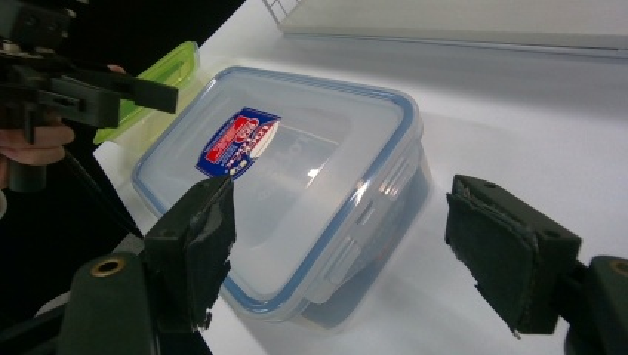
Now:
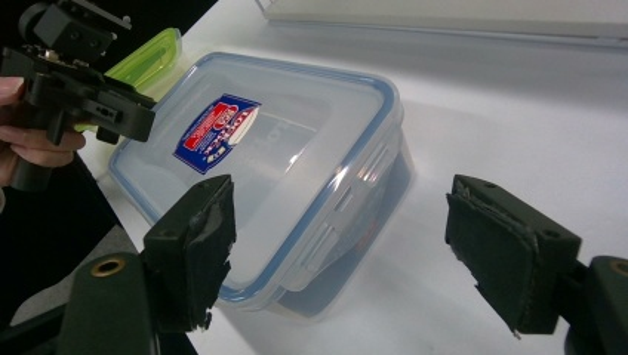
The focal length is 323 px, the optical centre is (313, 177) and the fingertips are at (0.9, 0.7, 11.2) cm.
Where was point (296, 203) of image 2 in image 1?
[319, 216]
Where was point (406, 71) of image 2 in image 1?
[422, 83]
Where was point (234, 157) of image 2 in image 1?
[256, 170]
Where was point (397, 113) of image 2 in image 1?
[417, 127]
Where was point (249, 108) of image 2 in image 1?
[270, 122]
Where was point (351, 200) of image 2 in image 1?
[373, 213]
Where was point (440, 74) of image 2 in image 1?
[457, 86]
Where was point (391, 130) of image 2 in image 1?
[412, 145]
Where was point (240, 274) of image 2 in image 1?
[265, 286]
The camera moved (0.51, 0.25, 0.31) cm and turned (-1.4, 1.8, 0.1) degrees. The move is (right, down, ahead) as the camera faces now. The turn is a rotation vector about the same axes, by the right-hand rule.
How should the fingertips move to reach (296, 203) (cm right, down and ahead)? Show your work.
Same point in image 1: (319, 216)
Lens distortion: small
Corrected for the turn = (319, 216) rotated by (1.4, -1.8, -0.1) degrees = (309, 208)
Parallax in x = 309 - 296 = 13 px
Pixels from centre = 309 - 313 = -4 px
Depth = (focal length · move right - pixels from centre · move ahead) / parallax = (323 · 0.51 - (-4) · 0.31) / 13 = (164.73 - (-1.24)) / 13 = 165.97 / 13 = 12.8 cm
Right of the camera = (x - centre x) · depth / focal length = (296 - 313) · 12.8 / 323 = -0.7 cm
Down from the camera = (y - centre y) · depth / focal length = (203 - 177) · 12.8 / 323 = 1.0 cm
Offset = (right, down, depth) - fingertips = (-0.7, 1.0, 12.8) - (0.9, 0.7, 11.2) = (-1.6, 0.3, 1.6) cm
Between the fingers? maybe
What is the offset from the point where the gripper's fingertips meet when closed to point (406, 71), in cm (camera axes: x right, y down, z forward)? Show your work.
Same point in image 1: (422, 83)
Lens distortion: small
Corrected for the turn = (422, 83) rotated by (1.4, -1.8, -0.1) degrees = (411, 75)
Parallax in x = 411 - 406 = 5 px, too small to triangulate
Depth by eye ≈ 24.8 cm
Right of the camera = (x - centre x) · depth / focal length = (406 - 313) · 24.8 / 323 = 7.1 cm
Down from the camera = (y - centre y) · depth / focal length = (71 - 177) · 24.8 / 323 = -8.1 cm
Offset = (right, down, depth) - fingertips = (7.1, -8.1, 24.8) - (0.9, 0.7, 11.2) = (6.2, -8.8, 13.6) cm
Between the fingers? no
